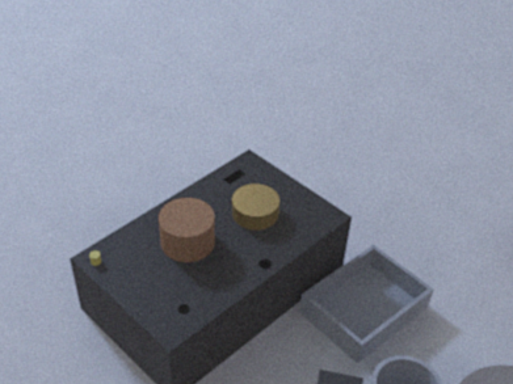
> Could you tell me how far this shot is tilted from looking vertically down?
47 degrees.
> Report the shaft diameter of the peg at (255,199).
37 mm.
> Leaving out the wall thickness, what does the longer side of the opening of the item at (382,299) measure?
78 mm.
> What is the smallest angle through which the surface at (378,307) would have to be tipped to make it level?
0 degrees.
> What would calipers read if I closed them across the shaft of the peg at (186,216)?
42 mm.
